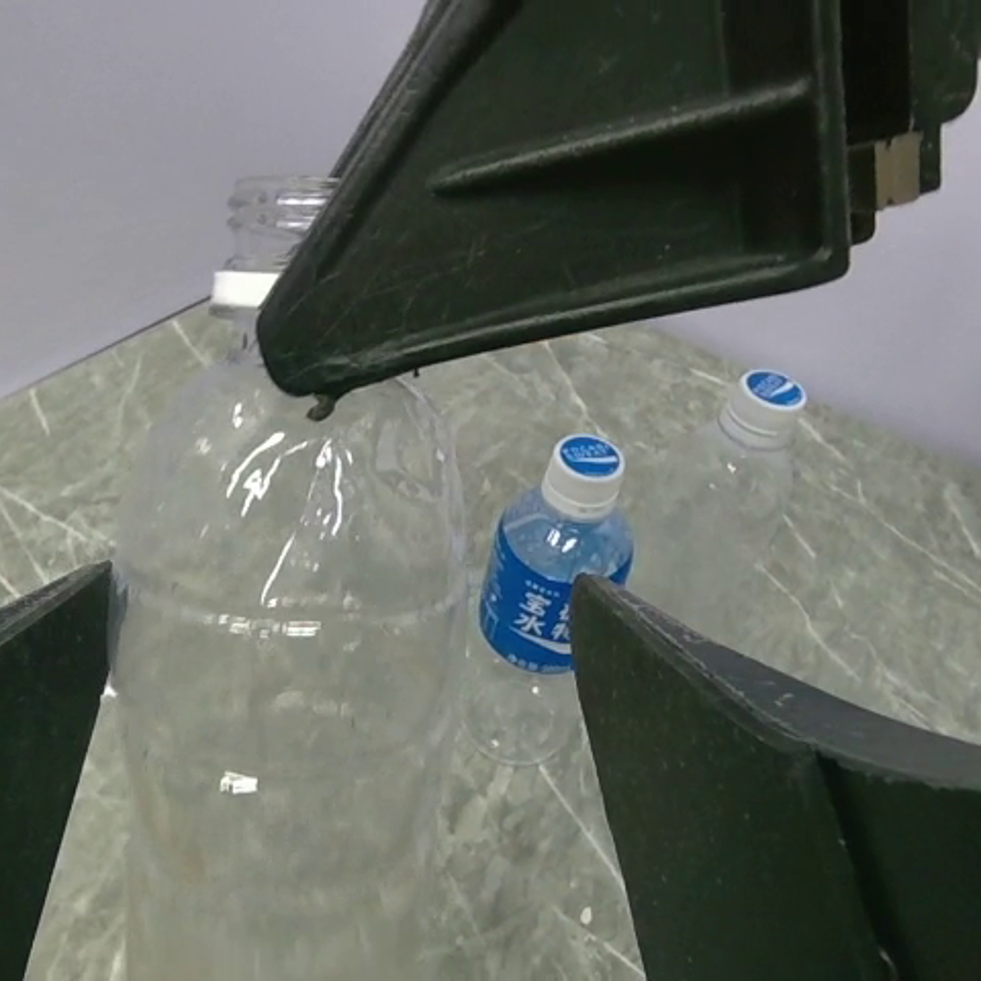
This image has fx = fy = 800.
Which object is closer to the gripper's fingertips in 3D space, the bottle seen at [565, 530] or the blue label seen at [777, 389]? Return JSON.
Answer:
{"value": "bottle"}
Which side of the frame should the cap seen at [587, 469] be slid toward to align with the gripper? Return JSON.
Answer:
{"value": "left"}
